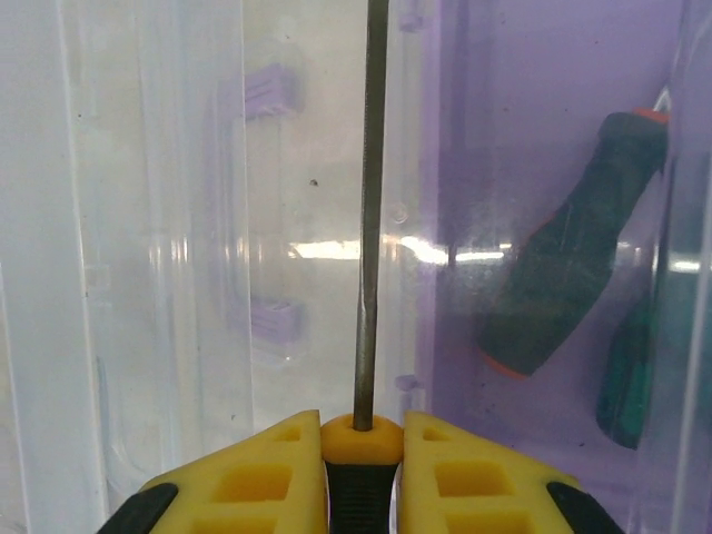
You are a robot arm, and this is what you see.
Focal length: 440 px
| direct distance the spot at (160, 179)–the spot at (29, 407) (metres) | 0.230 |
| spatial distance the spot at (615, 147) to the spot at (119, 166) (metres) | 0.259 |
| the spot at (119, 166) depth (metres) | 0.262 |
